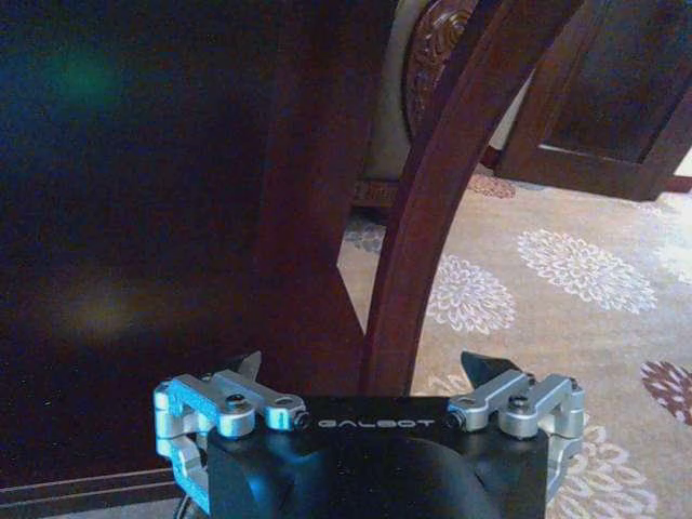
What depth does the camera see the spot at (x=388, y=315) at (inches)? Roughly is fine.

21 inches.

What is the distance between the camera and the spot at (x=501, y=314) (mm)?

1067 millimeters.

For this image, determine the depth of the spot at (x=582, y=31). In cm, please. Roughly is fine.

160 centimeters.

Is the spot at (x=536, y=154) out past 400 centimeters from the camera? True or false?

False.

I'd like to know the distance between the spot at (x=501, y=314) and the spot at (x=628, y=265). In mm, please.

699 millimeters.

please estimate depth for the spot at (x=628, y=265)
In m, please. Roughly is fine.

1.44 meters.

